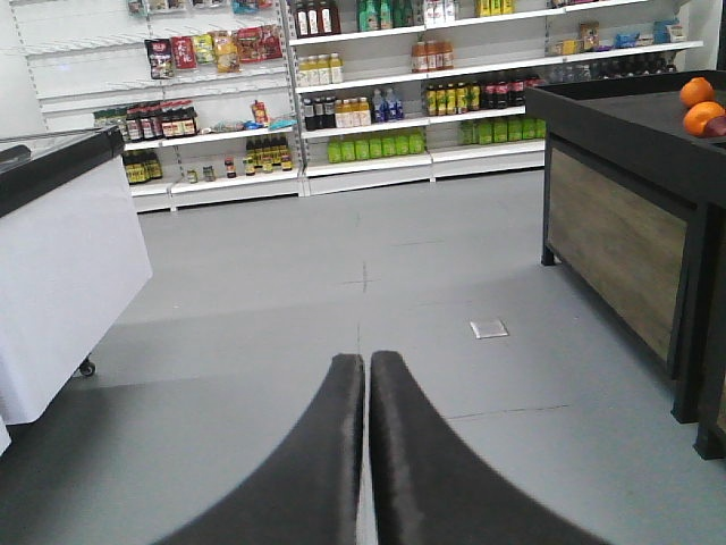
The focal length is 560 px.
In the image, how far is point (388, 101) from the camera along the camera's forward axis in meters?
3.809

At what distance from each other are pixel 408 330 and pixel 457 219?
122.7 cm

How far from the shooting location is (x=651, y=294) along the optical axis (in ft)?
5.023

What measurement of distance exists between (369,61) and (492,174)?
1164 millimetres

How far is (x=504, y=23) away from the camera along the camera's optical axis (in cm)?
385.5

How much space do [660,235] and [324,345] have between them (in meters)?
1.115

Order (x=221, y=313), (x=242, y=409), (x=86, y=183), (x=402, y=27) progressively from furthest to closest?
(x=402, y=27)
(x=221, y=313)
(x=242, y=409)
(x=86, y=183)

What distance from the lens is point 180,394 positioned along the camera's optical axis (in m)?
1.807

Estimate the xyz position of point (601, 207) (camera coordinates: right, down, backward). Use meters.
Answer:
(0.759, -0.150, -1.771)

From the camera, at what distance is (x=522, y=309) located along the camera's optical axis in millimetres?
2078

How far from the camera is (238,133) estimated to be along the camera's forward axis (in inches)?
149.91

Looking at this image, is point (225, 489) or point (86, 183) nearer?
point (225, 489)

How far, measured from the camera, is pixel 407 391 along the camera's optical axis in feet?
0.324

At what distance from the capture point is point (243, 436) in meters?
1.582

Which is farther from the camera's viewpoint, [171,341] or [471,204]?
[471,204]

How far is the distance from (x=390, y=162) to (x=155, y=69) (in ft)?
5.658

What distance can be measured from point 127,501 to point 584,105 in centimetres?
164.7

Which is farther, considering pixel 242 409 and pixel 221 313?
pixel 221 313

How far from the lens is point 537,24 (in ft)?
12.680

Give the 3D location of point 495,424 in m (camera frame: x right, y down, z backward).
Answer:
(0.361, 0.454, -1.509)

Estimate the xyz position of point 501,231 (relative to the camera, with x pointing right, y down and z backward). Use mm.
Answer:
(720, -121, -2854)

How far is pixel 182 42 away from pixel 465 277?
8.812 ft

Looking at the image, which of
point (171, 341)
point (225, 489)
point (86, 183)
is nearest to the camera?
point (225, 489)
